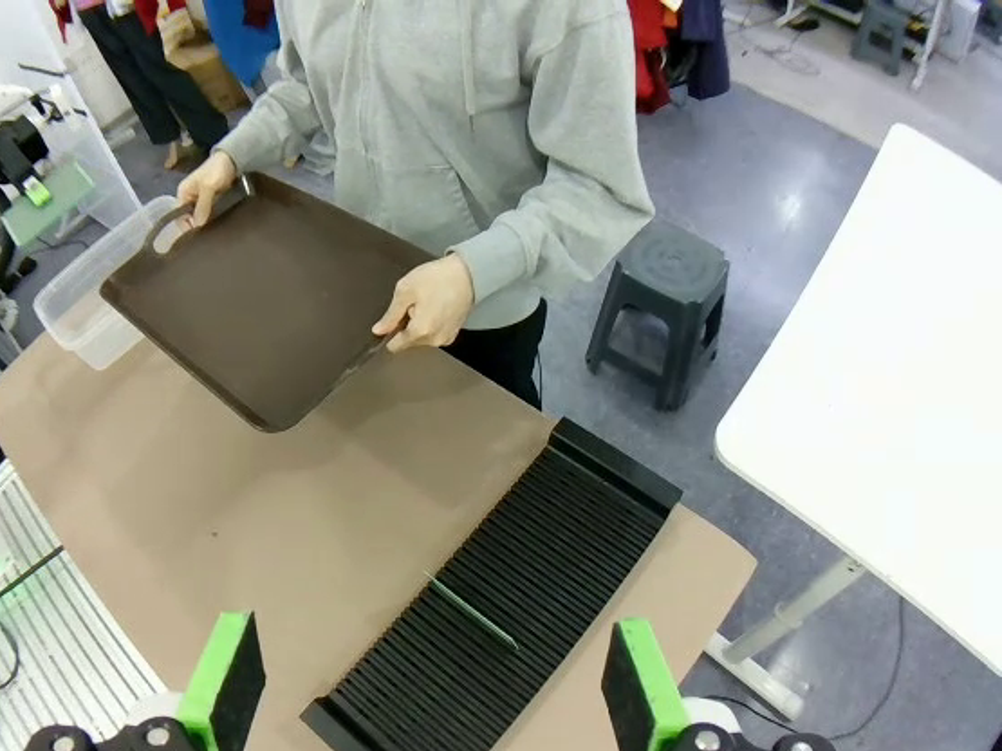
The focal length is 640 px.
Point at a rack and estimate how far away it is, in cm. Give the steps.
Position in the image: (535, 558)
Endpoints: (443, 566), (558, 667)
Size in the image = √((558 - 443)² + (667 - 566)²) = 153 px
Actual size ≈ 17.7 cm
Depth = focal length · actual size / size in the image = 640 · 17.7 / 153 = 74.0 cm
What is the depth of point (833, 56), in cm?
276.2
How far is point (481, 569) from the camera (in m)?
0.738
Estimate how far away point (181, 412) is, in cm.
93.7
